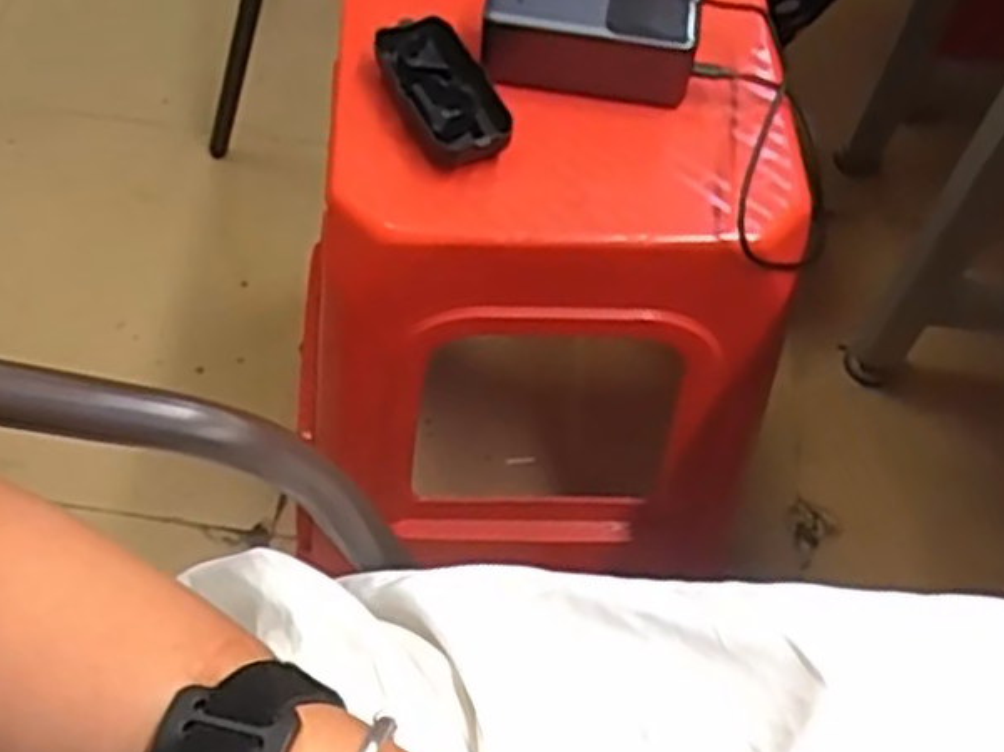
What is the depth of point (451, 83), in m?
0.676
